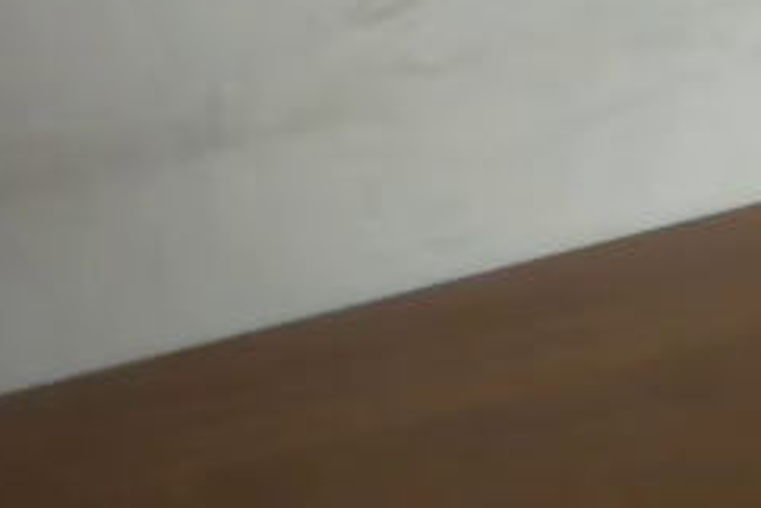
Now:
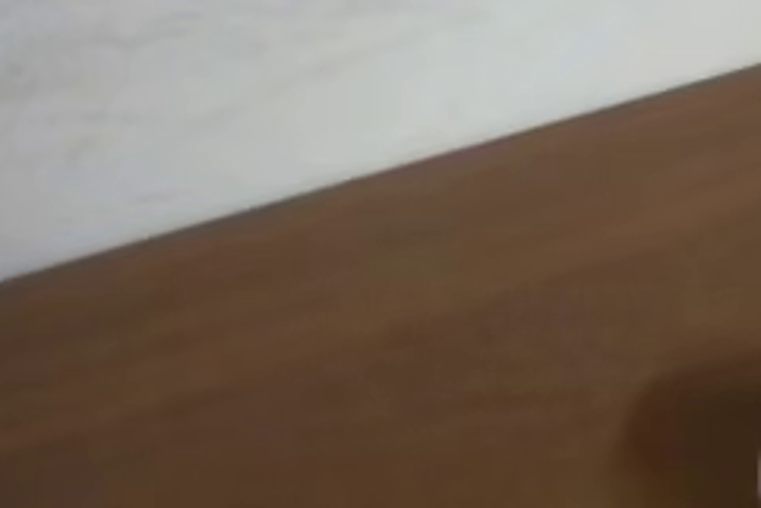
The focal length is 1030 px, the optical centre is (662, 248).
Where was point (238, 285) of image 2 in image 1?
[514, 319]
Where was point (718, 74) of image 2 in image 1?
out of view
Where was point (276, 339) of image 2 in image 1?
[545, 363]
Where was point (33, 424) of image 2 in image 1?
[299, 432]
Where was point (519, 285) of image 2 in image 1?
out of view
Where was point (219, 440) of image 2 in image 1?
[474, 449]
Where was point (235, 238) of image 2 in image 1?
[517, 283]
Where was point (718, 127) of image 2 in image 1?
out of view
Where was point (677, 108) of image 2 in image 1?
out of view
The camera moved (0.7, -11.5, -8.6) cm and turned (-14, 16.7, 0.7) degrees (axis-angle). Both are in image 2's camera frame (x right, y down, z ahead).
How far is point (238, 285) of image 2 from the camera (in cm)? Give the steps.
Match in image 1: (514, 319)
Lens distortion: small
Without the rotation = (514, 319) rotated by (14, -16.7, -0.7) degrees = (178, 62)
Disparity in y = 62 - 285 = -223 px
Pixels from centre = 62 - 248 = -186 px
Depth = (focal length * move down - pixels from centre * move ahead) / disparity = (1030 * (-11.5) - (-186) * (-8.6)) / (-223) = (-11845 - 1599.6) / (-223) = -13444.6 / (-223) = 60.3 cm
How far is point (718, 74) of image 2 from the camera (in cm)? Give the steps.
Match in image 1: out of view, so can't triangulate
Depth by eye ≈ 75.1 cm
